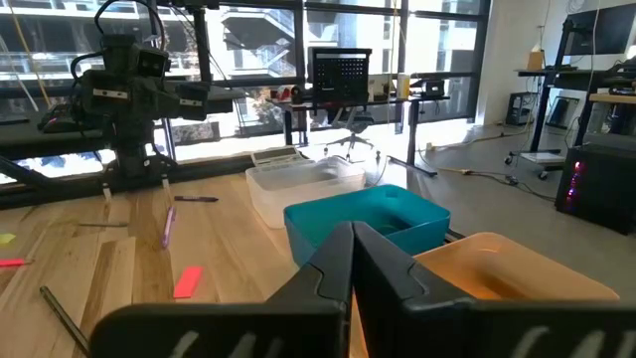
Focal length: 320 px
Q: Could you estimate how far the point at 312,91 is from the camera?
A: ~248.2 cm.
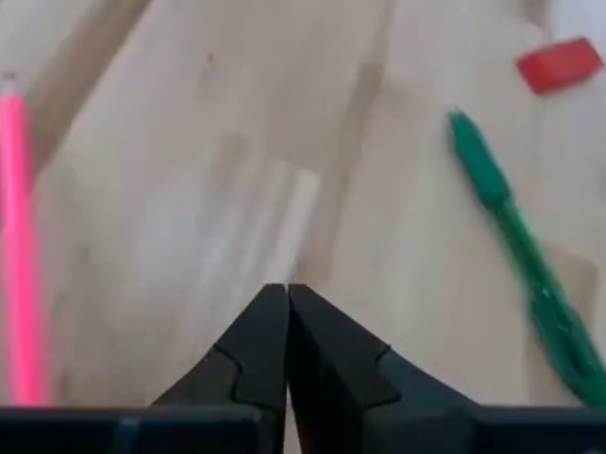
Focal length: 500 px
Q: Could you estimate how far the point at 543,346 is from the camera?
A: ~19.9 cm.
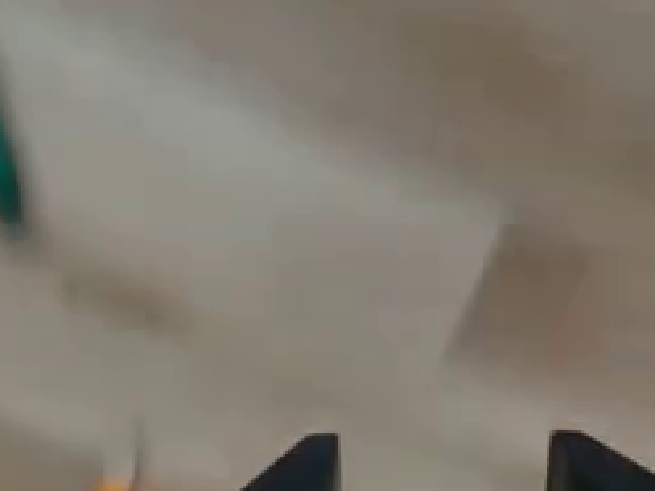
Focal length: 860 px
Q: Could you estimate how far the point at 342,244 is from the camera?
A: ~19.3 cm.
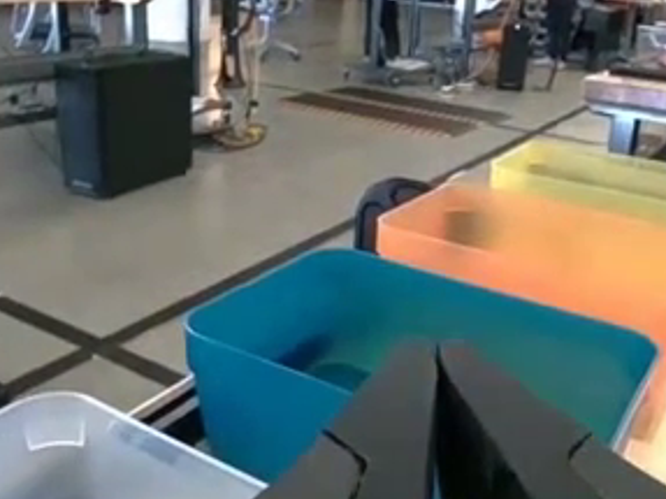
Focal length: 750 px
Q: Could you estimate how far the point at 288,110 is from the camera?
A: ~519.7 cm.
